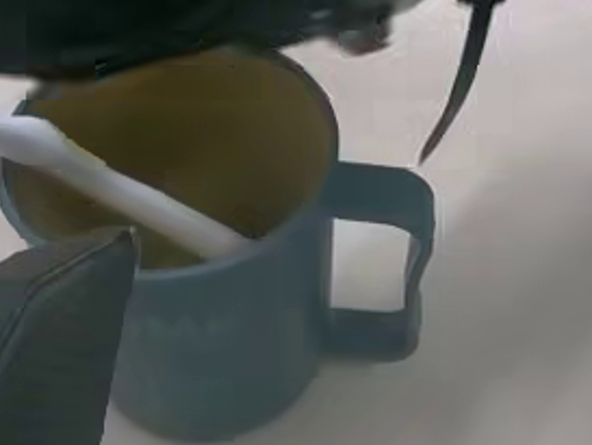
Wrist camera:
[request] How far away does the point at 241,252 sit from the point where this was shot?
Options: 11.4cm | 18.8cm
[reply] 18.8cm
[request] How far away does the point at 406,341 sit from the point where this was shot?
Options: 26.8cm | 46.0cm
[reply] 26.8cm
[request] How far away does the point at 536,435 sit from the point where this was shot?
Options: 24.7cm | 11.7cm
[reply] 24.7cm
